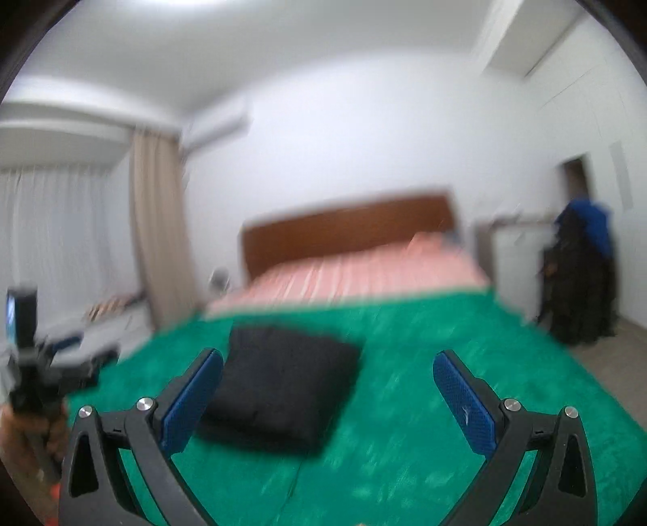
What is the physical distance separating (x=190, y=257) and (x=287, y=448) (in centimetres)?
264.4

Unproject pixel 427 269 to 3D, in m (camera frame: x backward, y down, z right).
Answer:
(-1.555, -0.045, 0.657)

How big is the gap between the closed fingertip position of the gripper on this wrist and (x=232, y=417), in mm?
355

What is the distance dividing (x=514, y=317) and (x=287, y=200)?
204.0 centimetres

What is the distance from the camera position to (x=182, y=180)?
7.751 feet

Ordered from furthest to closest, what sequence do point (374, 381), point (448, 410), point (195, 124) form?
point (195, 124)
point (374, 381)
point (448, 410)

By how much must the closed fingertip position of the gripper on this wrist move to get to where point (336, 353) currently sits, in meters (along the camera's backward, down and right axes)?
(-0.438, 0.147, 0.019)

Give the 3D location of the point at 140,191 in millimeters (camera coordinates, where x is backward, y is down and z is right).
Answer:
(-1777, -817, -1804)

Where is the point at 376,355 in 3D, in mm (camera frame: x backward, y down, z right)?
(-672, 225, 137)

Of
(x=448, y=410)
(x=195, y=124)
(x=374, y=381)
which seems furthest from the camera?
(x=195, y=124)

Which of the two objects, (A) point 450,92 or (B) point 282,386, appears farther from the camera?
(A) point 450,92

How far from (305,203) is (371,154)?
75.4 cm

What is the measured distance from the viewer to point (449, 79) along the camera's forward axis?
1.659m

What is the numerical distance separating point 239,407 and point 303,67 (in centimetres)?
292.2

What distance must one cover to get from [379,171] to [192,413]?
87.64 inches

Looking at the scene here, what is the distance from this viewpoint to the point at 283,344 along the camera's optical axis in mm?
546

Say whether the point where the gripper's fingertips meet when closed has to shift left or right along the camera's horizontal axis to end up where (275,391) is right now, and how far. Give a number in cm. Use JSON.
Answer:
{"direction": "left", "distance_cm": 9.8}

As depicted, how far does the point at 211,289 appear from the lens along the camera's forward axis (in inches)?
92.22

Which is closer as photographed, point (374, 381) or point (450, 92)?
point (374, 381)

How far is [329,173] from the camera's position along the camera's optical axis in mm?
2103

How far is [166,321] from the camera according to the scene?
6.689ft

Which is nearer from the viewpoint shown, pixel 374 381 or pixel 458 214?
pixel 374 381

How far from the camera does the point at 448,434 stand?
1.044 ft

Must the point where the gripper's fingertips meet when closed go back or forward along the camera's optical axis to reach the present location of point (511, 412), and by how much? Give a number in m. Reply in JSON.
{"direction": "back", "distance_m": 0.072}

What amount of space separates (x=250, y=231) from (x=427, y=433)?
7.419 ft

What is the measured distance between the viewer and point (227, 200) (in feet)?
7.657

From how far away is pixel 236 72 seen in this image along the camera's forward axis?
5.825ft
